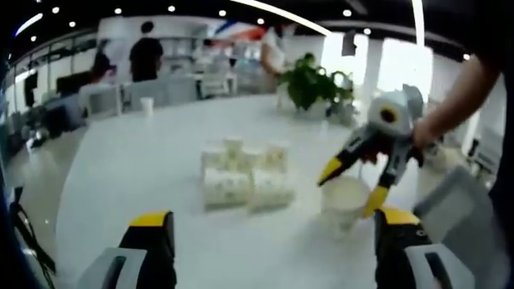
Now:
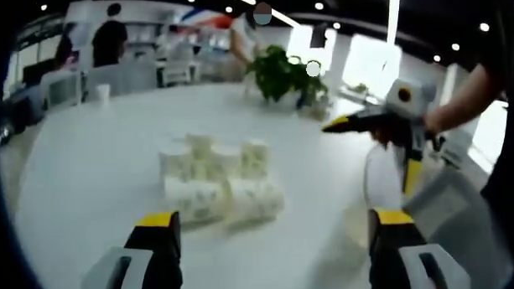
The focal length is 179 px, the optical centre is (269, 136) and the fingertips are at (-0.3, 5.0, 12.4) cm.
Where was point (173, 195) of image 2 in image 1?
[211, 180]
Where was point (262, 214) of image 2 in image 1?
[276, 201]
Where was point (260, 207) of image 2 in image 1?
[276, 196]
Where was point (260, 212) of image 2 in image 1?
[275, 199]
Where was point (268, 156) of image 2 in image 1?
[288, 155]
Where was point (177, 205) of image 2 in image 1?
[213, 188]
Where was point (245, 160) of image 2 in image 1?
[268, 158]
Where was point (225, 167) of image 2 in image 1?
[252, 162]
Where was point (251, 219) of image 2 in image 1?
[268, 204]
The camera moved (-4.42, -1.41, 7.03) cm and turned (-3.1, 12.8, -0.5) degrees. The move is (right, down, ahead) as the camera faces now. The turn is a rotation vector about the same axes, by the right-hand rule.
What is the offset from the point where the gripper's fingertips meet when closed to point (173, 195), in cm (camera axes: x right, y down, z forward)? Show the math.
Match in image 1: (211, 180)
Lens distortion: too large to triangulate
Depth by eye ≈ 19.0 cm
Right of the camera ≈ -11.9 cm
Down from the camera ≈ 7.3 cm
From the fingertips = (right, down, depth) - fingertips = (-11.9, 7.3, 19.0) - (-0.3, 5.0, 12.4) = (-11.6, 2.3, 6.6) cm
Is that point where the fingertips would close? no
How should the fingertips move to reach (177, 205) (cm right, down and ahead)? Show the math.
Match in image 1: (213, 188)
Lens distortion: too large to triangulate
Depth by eye ≈ 19.0 cm
Right of the camera ≈ -11.6 cm
Down from the camera ≈ 8.6 cm
From the fingertips = (right, down, depth) - fingertips = (-11.6, 8.6, 19.0) - (-0.3, 5.0, 12.4) = (-11.3, 3.6, 6.6) cm
Is that point where the fingertips would close? no
